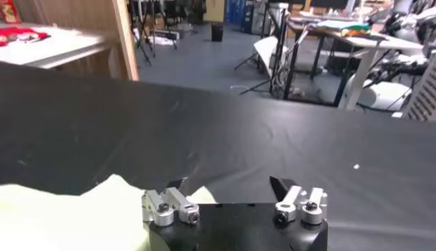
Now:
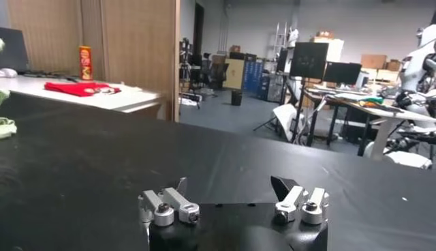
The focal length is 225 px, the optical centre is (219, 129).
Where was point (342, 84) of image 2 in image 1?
[330, 9]
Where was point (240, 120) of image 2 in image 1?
[220, 58]
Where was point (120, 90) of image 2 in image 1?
[48, 35]
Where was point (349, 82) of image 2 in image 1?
[338, 6]
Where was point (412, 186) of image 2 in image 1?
[372, 144]
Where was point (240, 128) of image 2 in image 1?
[220, 67]
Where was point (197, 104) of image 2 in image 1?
[173, 42]
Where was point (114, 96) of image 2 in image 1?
[40, 44]
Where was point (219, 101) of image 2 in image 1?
[198, 38]
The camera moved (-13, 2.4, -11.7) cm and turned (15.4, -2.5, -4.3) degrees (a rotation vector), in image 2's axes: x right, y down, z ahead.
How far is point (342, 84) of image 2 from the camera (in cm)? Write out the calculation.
Match in image 1: (330, 9)
Lens distortion: small
Without the rotation = (330, 9) rotated by (-15.4, 2.5, 4.3) degrees = (337, 85)
Disparity in x = 337 - 342 = -5 px, too small to triangulate
Depth by eye ≈ 368.9 cm
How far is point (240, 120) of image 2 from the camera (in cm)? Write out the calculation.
Match in image 1: (220, 58)
Lens distortion: small
Without the rotation = (220, 58) rotated by (-15.4, 2.5, 4.3) degrees = (232, 121)
Disparity in x = 232 - 240 = -8 px, too small to triangulate
Depth by eye ≈ 408.6 cm
